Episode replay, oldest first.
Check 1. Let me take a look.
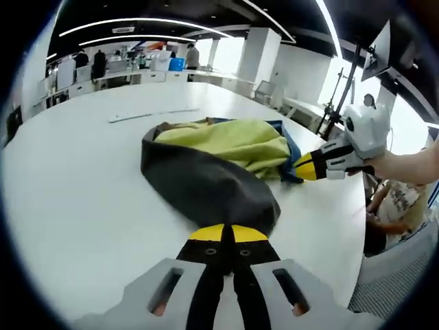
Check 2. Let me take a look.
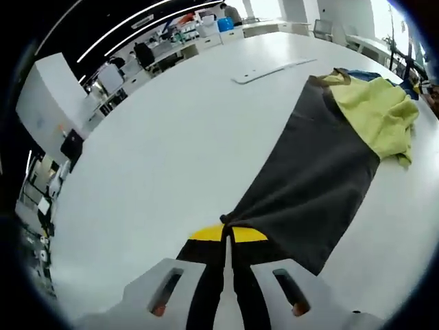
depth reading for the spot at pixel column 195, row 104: 0.300 m
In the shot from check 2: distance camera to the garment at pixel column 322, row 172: 0.133 m
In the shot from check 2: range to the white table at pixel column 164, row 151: 0.242 m
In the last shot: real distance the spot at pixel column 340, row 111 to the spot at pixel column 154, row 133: 0.359 m
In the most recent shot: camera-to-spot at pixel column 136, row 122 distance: 0.369 m
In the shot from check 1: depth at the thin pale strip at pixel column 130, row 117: 0.314 m
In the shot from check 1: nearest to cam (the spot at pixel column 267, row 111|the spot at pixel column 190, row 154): The spot at pixel column 190, row 154
